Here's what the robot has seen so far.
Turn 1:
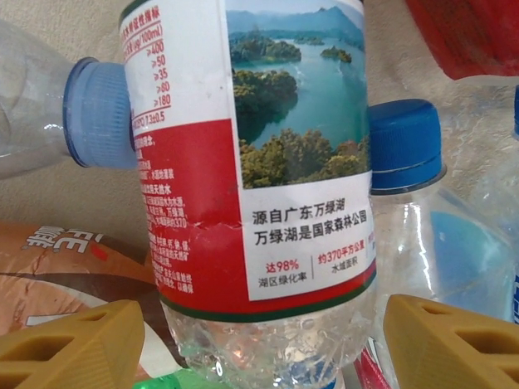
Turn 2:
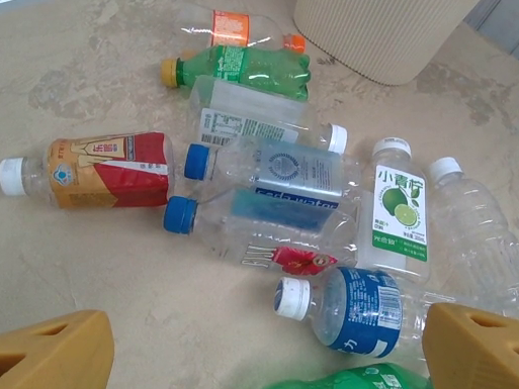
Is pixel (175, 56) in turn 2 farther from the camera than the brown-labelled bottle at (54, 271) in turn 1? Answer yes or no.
yes

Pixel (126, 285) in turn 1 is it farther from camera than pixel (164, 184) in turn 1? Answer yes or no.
yes

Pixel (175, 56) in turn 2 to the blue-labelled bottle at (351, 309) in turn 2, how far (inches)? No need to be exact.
14 inches

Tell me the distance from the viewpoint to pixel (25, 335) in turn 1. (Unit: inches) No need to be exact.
3 inches

